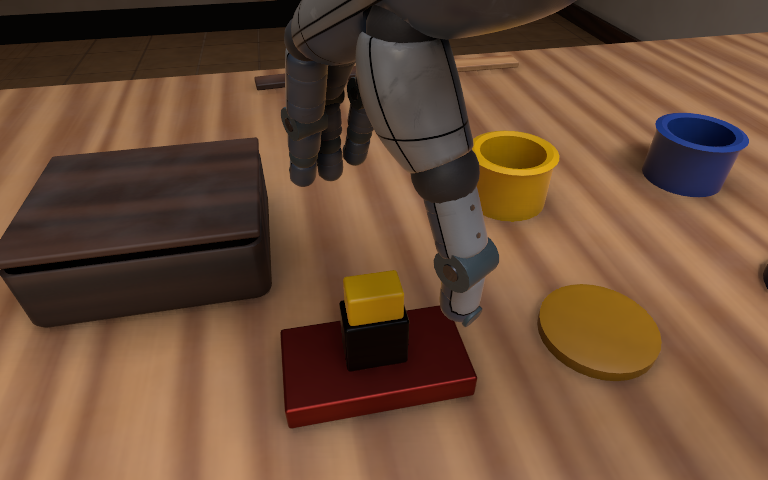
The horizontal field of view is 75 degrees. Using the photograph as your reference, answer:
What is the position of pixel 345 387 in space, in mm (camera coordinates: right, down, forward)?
(-22, 83, 282)

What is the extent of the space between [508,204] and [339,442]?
23.8 centimetres

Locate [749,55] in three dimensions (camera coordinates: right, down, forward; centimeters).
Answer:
(53.5, -27.0, 73.6)

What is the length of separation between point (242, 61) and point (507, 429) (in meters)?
2.829

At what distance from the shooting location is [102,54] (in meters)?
2.842

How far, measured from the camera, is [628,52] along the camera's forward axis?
29.38 inches

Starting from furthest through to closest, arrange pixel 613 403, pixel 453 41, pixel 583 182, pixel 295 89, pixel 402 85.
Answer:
pixel 453 41 > pixel 583 182 > pixel 613 403 > pixel 295 89 > pixel 402 85

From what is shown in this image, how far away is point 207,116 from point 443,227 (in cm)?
49.5

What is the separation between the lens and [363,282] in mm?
266

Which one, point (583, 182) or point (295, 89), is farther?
point (583, 182)

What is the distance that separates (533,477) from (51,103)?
66.4cm

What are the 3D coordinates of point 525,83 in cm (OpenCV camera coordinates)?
(18.5, -20.5, 65.8)

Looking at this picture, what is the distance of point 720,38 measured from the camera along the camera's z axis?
79.4 cm

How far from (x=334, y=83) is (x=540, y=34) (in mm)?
3267

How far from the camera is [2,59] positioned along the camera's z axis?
2.783 meters

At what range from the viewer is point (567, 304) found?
34.2 centimetres

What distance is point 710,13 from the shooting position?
2.258 metres

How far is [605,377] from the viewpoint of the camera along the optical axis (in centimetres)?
30.5

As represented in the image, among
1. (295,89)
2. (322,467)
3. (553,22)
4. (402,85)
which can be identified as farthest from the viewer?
(553,22)

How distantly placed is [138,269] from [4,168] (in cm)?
29.5

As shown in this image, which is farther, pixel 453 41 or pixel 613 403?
pixel 453 41

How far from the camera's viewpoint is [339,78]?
223 mm

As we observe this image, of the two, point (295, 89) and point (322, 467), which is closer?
point (295, 89)
